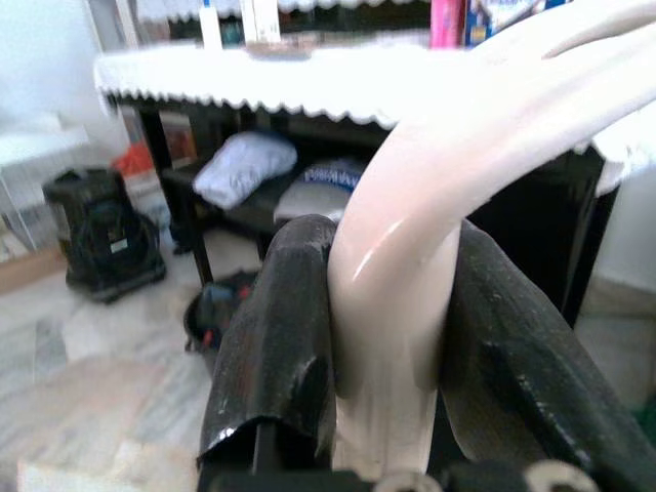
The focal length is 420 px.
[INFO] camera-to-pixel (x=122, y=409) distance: 1027 mm
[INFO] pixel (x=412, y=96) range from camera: 709 mm
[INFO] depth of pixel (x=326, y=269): 71 mm
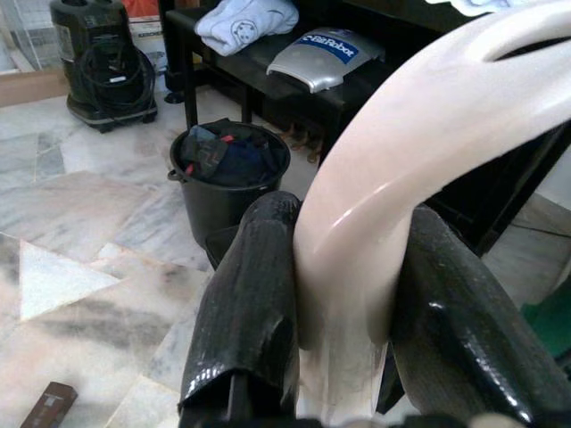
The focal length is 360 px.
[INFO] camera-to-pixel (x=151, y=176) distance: 1222 mm
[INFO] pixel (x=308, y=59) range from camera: 786 mm
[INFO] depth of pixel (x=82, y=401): 715 mm
